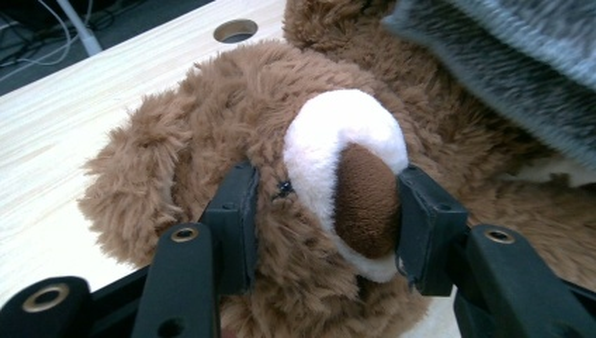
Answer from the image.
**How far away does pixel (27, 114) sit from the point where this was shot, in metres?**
Close to 0.282 m.

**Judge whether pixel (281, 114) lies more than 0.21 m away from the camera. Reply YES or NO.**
NO

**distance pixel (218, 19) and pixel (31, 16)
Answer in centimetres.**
Straight line: 196.1 cm.

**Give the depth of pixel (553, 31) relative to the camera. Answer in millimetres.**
The depth is 81 mm.

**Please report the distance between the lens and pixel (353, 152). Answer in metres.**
Maybe 0.080 m.

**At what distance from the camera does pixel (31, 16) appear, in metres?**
Close to 1.635 m.

